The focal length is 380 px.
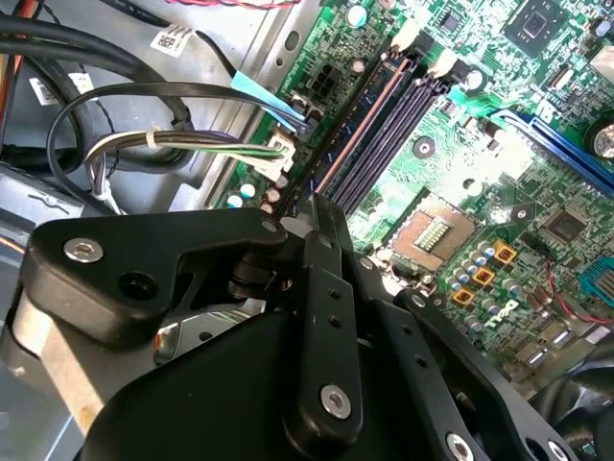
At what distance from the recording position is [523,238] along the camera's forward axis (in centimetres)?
22.9

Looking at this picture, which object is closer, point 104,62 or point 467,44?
point 104,62

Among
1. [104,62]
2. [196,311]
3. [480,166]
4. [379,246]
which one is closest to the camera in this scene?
[196,311]

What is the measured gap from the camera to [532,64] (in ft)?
0.601

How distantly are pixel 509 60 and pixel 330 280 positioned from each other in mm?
158

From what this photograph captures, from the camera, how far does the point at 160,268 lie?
0.074 metres

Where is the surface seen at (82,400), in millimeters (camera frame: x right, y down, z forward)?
(-36, 28, 60)

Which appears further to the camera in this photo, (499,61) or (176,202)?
(176,202)

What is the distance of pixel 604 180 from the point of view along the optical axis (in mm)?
206

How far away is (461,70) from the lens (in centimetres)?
16.6

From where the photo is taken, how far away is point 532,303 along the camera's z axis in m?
0.252

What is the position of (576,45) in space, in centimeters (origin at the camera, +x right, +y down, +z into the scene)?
(12.9, -8.8, 18.0)

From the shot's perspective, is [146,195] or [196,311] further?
[146,195]

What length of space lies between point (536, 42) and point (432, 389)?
180 millimetres

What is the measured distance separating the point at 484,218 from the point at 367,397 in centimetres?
17.9

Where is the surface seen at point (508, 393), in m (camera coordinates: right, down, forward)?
(0.048, 0.039, 0.090)

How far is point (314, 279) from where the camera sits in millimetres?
93

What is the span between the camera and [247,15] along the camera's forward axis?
0.590 feet

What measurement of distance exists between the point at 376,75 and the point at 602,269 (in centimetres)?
19.3

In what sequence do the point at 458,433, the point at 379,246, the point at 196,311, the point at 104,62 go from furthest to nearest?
the point at 379,246
the point at 104,62
the point at 196,311
the point at 458,433

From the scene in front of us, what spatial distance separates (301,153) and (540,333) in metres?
0.212

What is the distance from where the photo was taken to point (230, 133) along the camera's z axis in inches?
8.02

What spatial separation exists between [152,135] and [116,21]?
0.083 m
